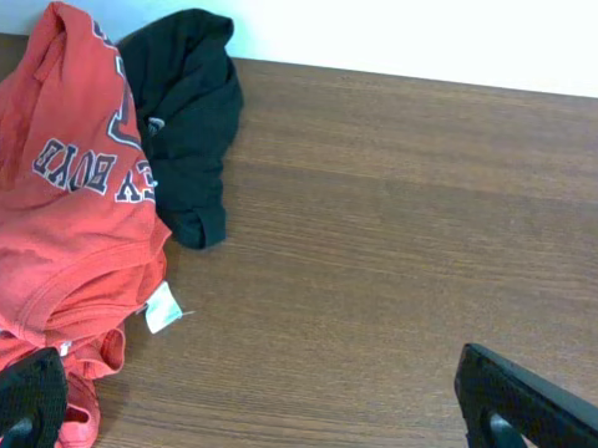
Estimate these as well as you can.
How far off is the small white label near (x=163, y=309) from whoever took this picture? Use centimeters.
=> It's 36.1 cm away.
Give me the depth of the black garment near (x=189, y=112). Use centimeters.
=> It's 40.5 cm away.
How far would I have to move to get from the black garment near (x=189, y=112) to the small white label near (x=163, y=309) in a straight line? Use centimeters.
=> Approximately 19.8 cm.
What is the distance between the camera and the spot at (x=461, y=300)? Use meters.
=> Roughly 0.393 m from the viewpoint.
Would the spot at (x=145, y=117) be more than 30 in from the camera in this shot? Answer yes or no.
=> no
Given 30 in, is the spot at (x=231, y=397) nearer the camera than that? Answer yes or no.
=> yes
